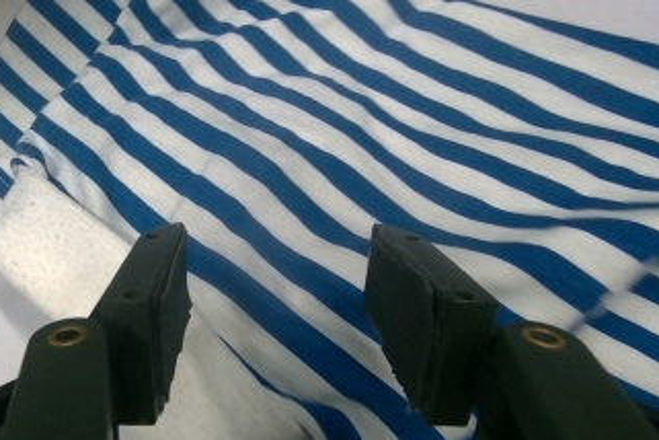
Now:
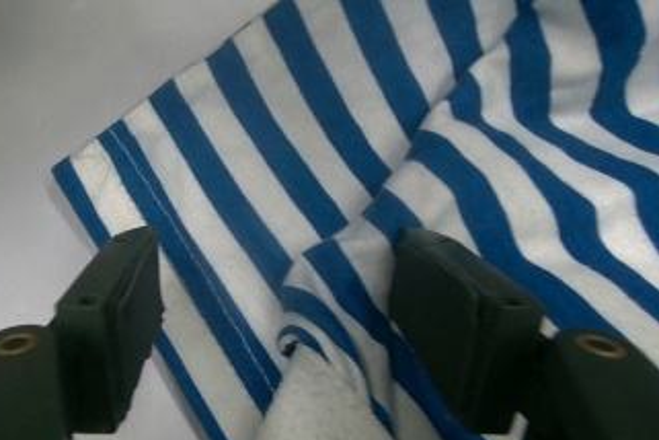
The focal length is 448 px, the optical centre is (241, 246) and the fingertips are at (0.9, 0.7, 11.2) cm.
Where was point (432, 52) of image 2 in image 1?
[98, 23]
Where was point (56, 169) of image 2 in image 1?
out of view
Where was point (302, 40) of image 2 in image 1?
[29, 38]
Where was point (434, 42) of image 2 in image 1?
[97, 18]
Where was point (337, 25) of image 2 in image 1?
[44, 25]
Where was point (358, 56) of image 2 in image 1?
[62, 38]
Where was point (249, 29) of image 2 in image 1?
[2, 43]
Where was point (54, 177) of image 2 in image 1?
out of view
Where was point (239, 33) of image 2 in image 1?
out of view
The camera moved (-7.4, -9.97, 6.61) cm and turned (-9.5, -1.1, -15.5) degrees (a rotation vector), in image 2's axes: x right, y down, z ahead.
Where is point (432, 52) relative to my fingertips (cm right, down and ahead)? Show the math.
In image 1: (98, 23)
Lens distortion: small
Corrected for the turn = (98, 23) rotated by (9.5, 1.1, 15.5) degrees = (174, -111)
Disparity in x = 174 - 432 = -258 px
Pixels from centre = 174 - 241 = -67 px
Depth = (focal length * move right - pixels from centre * move ahead) / disparity = (448 * (-7.4) - (-67) * 6.61) / (-258) = (-3315.2 - (-442.87)) / (-258) = -2872.33 / (-258) = 11.1 cm
Right of the camera = (x - centre x) * depth / focal length = (432 - 241) * 11.1 / 448 = 4.7 cm
Down from the camera = (y - centre y) * depth / focal length = (52 - 246) * 11.1 / 448 = -4.8 cm
Offset = (right, down, depth) - fingertips = (4.7, -4.8, 11.1) - (0.9, 0.7, 11.2) = (3.8, -5.5, -0.1) cm
Between the fingers? no
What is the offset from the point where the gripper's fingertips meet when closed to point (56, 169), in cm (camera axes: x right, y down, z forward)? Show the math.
In image 1: out of view, so can't triangulate
Estimated depth: about 12.2 cm
Right of the camera = (x - centre x) * depth / focal length = (56 - 241) * 12.2 / 448 = -5.0 cm
Down from the camera = (y - centre y) * depth / focal length = (169 - 246) * 12.2 / 448 = -2.1 cm
Offset = (right, down, depth) - fingertips = (-5.0, -2.1, 12.2) - (0.9, 0.7, 11.2) = (-5.9, -2.8, 1.0) cm
Between the fingers? no
